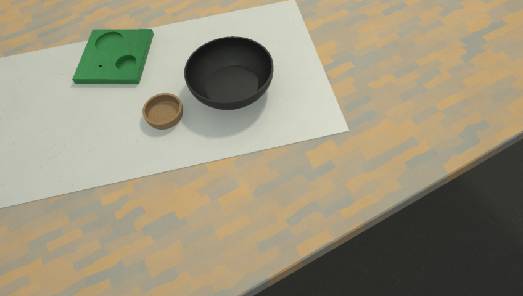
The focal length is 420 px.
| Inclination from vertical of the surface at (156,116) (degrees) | 90 |
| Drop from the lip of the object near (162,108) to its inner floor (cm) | 1.2 |
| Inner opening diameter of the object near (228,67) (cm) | 12.0 |
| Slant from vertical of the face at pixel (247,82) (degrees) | 90 |
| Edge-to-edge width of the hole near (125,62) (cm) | 3.2 |
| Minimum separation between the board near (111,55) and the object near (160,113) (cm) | 4.9 |
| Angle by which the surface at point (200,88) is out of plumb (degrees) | 52 |
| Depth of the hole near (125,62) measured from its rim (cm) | 0.7 |
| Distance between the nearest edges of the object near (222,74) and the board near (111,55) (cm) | 8.4 |
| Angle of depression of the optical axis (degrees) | 57 |
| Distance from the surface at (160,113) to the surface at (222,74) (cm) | 10.8 |
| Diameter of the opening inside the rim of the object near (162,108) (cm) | 4.9 |
